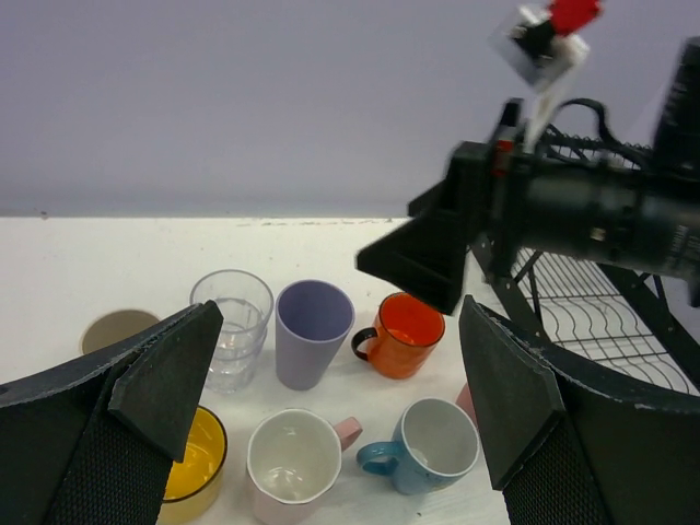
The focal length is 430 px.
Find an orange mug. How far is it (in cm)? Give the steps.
Location: (407, 330)
Endpoints: (375, 318), (428, 356)
Apparent span = sqrt((428 - 375)**2 + (356 - 318)**2) = 65 px
Physical span ~ 8.2 cm
Distance = focal length * physical span / apparent span = 430 * 8.2 / 65 = 54.2 cm
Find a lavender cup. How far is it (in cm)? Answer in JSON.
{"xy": [314, 312], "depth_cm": 51.0}
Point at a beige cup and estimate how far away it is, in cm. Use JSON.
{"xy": [117, 325], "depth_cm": 42.4}
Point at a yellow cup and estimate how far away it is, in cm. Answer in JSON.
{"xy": [208, 462], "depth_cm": 43.7}
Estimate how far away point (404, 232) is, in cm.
25.5
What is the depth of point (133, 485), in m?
0.096
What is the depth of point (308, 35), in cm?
58.1
